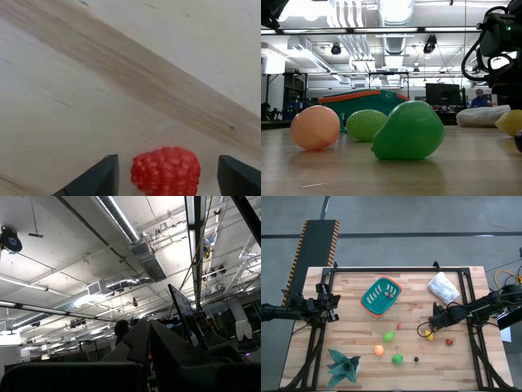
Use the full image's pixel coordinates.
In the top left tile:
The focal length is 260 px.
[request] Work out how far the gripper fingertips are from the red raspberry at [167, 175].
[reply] 0.4 inches
